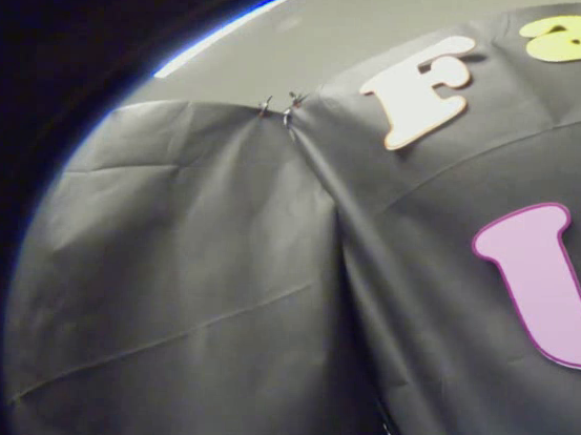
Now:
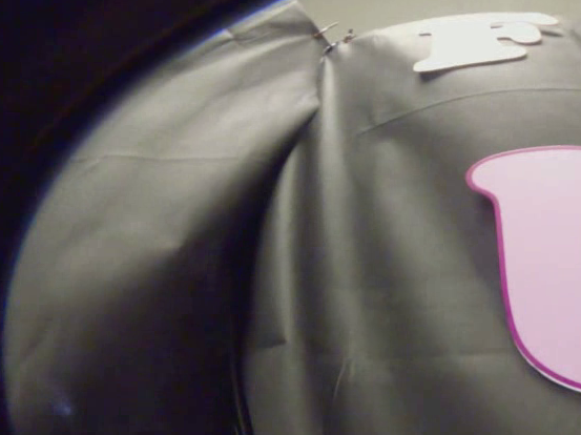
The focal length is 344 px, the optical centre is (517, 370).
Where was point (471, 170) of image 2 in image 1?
[474, 242]
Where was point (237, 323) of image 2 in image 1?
[368, 372]
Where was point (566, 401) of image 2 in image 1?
[576, 376]
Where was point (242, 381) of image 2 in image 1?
[384, 404]
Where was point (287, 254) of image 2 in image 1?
[382, 327]
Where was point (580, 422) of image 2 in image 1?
out of view
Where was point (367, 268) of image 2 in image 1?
[435, 319]
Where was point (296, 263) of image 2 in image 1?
[391, 330]
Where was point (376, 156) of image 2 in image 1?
[403, 231]
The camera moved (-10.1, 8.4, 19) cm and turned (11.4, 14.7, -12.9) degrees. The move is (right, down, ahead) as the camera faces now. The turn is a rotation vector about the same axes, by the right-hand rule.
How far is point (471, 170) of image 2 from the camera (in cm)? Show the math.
Match in image 1: (474, 242)
Lens distortion: too large to triangulate
Depth by eye: about 29.2 cm
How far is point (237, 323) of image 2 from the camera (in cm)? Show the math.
Match in image 1: (368, 372)
Lens distortion: too large to triangulate
Depth by eye: about 24.6 cm
